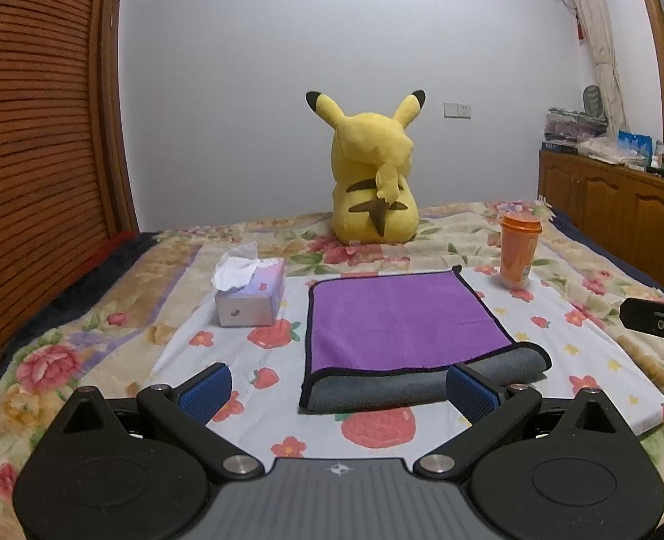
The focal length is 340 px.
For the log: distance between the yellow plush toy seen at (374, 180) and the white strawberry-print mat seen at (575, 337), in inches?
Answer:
roughly 23.9 in
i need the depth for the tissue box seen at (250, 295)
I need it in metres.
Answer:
roughly 0.491 m
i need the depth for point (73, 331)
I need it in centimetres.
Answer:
roughly 45.6 cm
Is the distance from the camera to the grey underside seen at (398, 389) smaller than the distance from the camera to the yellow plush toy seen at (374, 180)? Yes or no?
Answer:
yes
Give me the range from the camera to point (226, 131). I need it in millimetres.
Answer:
roughly 1688 mm
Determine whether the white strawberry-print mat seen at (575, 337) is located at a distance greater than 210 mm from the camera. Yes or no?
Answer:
yes
